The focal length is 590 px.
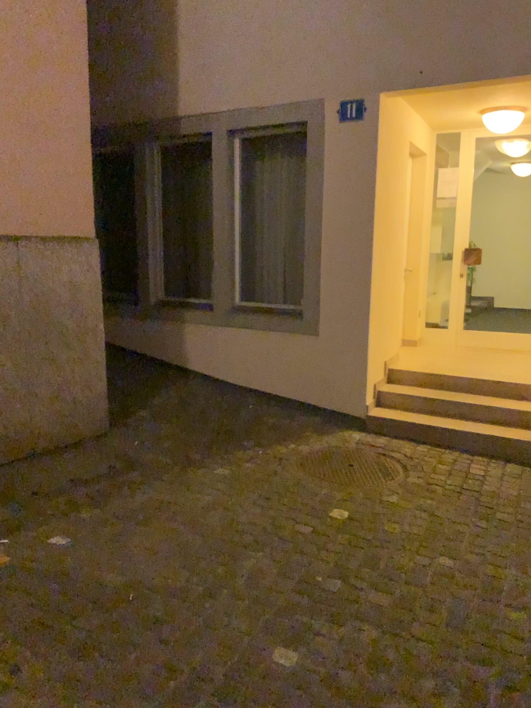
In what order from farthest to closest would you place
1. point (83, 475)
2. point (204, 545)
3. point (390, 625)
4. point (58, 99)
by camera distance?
point (58, 99)
point (83, 475)
point (204, 545)
point (390, 625)

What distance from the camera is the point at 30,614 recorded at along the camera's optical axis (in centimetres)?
215

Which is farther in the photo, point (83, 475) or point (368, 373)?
point (368, 373)

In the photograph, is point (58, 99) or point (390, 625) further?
point (58, 99)

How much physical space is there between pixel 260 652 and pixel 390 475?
1870 millimetres

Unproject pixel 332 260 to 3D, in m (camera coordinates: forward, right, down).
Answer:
(4.79, 0.55, -0.70)

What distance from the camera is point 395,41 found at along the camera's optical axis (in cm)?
428

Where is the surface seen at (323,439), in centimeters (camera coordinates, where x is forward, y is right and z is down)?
(435, 44, 69)

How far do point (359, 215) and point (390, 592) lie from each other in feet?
9.71

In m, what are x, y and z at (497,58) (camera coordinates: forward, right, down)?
(4.03, 1.60, -1.98)

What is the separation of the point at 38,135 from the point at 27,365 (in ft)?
4.77

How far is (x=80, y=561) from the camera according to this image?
2523 mm

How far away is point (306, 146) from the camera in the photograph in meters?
4.81

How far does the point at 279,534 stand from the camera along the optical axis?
2.90m

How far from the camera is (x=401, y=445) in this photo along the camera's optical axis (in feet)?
14.1

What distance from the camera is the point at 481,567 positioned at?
270cm

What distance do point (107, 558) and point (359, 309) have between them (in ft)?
9.42

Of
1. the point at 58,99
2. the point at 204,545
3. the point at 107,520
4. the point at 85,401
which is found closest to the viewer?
the point at 204,545

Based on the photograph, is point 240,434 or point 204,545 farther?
point 240,434

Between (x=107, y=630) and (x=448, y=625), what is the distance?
1286 millimetres

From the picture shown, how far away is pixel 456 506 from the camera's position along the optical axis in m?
3.33

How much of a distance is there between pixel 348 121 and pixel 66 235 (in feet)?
7.50

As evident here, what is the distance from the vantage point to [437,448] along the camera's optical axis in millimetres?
4258
